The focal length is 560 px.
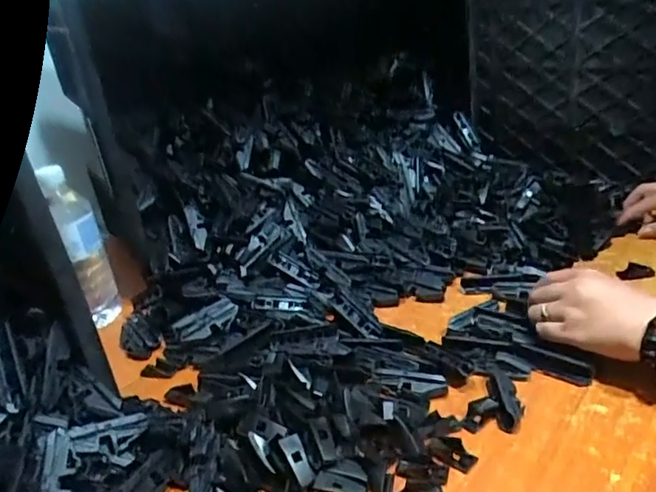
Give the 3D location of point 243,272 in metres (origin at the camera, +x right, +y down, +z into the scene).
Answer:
(-0.109, 0.035, 0.718)

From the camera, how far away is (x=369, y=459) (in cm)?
46.0

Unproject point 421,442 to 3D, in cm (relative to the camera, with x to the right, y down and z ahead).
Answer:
(8.0, 16.8, 47.7)

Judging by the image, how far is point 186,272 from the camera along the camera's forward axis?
69.5cm

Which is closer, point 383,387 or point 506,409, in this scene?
point 506,409

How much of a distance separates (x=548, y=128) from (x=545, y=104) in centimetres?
5.3

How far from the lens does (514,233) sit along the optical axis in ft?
2.479

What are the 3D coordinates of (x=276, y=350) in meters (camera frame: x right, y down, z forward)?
(-0.055, 0.112, 0.600)

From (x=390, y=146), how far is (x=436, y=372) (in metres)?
0.494

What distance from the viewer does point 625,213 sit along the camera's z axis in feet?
2.605

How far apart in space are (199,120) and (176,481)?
1.732ft

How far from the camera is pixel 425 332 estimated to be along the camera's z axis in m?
0.644

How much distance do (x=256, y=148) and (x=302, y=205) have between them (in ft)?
0.359

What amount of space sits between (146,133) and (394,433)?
1.803 feet

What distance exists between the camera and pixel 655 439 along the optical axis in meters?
0.457

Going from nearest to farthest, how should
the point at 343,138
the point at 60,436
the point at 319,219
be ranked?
the point at 60,436 < the point at 319,219 < the point at 343,138

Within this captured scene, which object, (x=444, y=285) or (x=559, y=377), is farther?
(x=444, y=285)

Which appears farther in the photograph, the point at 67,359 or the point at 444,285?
the point at 444,285

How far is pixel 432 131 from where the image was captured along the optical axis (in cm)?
99.3

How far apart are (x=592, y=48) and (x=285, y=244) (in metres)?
0.596

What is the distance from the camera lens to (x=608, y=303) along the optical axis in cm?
50.8

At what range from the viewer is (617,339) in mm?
502

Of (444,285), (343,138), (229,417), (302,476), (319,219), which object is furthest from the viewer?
(343,138)
